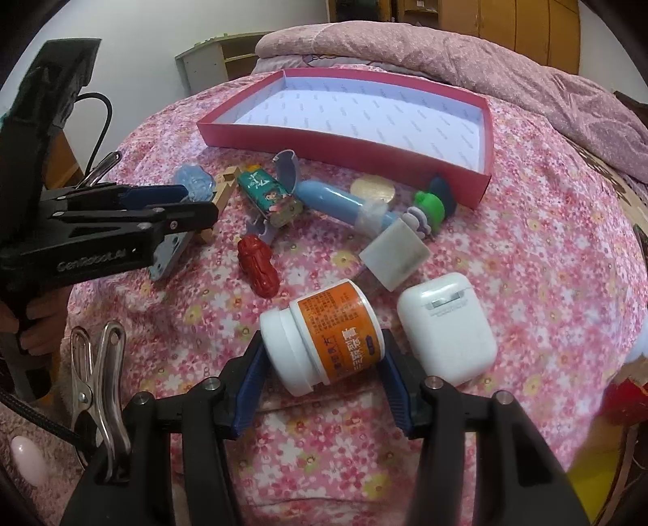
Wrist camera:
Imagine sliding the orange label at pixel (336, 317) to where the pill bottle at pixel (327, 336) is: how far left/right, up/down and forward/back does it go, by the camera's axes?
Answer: 0.1 inches to the left, 0.3 inches down, 0.1 inches back
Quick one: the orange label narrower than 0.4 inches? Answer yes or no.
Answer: no
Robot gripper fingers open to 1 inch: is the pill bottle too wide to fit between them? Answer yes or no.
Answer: yes
